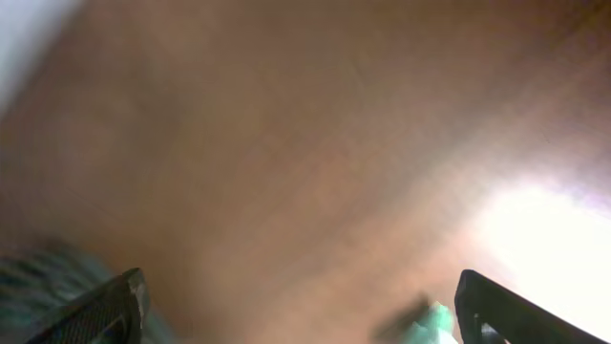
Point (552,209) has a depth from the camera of 319 millimeters.
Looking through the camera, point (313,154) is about 337 millimeters away.
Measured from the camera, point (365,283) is 351 millimeters away.
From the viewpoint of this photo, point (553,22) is 295 millimeters away.
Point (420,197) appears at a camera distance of 332 millimeters.
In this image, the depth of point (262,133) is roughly 340 millimeters.
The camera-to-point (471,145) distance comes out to 319 millimeters.
